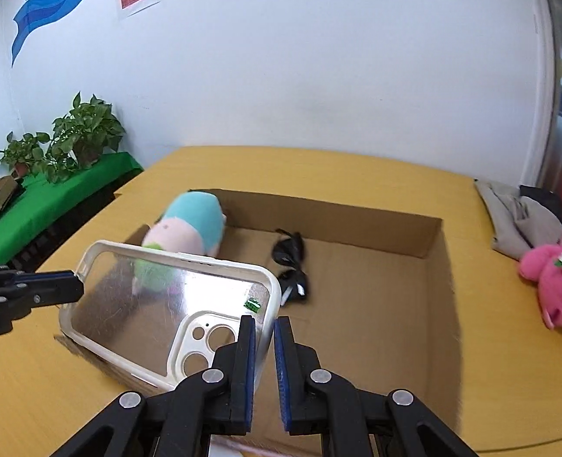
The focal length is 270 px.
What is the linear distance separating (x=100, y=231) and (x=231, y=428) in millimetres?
651

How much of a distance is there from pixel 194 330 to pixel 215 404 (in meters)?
0.067

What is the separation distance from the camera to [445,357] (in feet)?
0.745

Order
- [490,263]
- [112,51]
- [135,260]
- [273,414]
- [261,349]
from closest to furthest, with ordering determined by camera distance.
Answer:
[261,349]
[135,260]
[273,414]
[490,263]
[112,51]

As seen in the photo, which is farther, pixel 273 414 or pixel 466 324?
pixel 466 324

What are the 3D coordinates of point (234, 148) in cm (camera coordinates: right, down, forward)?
(-16.5, -29.6, 93.9)

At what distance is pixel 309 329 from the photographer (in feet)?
1.068

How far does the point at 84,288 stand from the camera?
0.492ft

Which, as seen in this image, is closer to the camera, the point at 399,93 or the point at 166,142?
the point at 399,93

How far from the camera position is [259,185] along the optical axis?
26.50 inches

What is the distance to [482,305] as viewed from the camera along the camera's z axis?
328 mm

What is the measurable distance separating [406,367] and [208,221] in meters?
0.340

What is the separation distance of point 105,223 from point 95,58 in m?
0.952

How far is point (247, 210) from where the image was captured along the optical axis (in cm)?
47.4

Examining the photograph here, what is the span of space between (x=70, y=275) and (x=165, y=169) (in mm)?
769

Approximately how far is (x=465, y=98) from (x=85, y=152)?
1489mm

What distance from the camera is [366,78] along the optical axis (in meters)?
0.682

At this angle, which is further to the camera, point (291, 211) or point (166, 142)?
point (166, 142)

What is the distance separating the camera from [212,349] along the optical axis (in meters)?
0.120

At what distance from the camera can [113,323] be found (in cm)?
14.0

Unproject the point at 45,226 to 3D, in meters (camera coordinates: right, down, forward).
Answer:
(-0.912, -0.034, 0.737)

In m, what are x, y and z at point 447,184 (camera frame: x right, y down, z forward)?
(0.491, -0.138, 0.668)

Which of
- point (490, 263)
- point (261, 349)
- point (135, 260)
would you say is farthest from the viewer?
point (490, 263)
